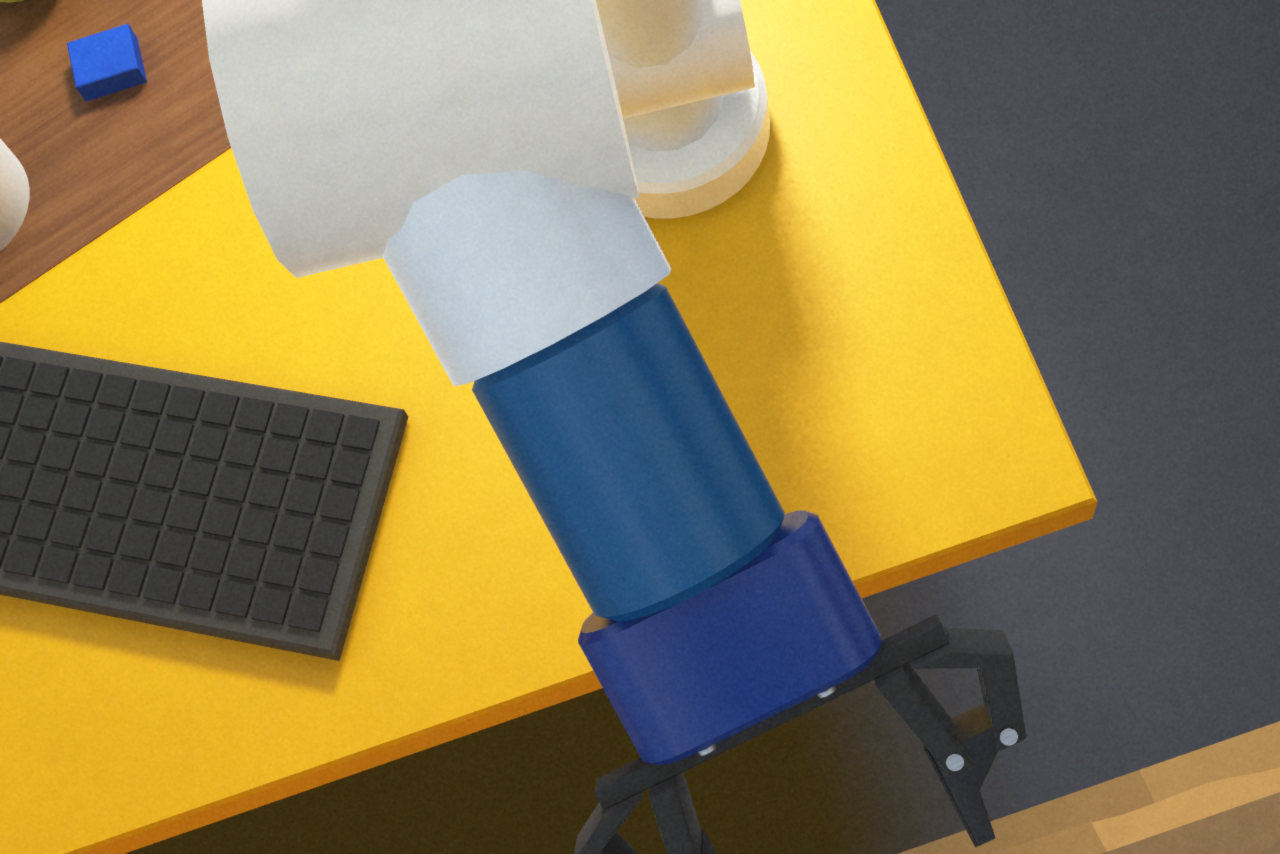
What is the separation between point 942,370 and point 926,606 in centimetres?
75.5

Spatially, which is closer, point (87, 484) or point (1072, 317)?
point (87, 484)

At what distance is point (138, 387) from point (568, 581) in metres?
0.247

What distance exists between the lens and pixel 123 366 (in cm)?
100.8

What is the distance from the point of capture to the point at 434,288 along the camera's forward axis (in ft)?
1.530

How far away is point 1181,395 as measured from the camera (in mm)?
1736

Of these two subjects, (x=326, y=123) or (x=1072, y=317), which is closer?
(x=326, y=123)

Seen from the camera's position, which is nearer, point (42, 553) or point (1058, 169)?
point (42, 553)

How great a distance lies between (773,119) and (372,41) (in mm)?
610

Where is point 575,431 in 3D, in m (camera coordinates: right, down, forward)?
(-0.015, 0.001, 0.467)

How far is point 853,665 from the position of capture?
488 millimetres

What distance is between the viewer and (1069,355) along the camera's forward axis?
1.763 metres

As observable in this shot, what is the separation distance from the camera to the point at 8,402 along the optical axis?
3.299 feet

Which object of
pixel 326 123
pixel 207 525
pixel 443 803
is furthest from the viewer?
pixel 443 803

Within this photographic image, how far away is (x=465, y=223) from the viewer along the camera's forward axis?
45.6 centimetres

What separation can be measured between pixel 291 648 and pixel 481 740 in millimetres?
772

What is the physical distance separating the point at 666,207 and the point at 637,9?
17.5cm

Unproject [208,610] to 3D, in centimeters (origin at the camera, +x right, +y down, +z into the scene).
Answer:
(-21.1, 9.0, 95.2)

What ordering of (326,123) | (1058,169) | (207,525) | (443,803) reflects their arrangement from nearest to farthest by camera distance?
(326,123) → (207,525) → (443,803) → (1058,169)

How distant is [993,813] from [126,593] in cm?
89.3

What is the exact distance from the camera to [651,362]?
46.9cm

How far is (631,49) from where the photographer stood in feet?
2.911

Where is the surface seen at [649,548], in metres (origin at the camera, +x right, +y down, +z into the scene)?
(0.002, 0.029, 0.471)
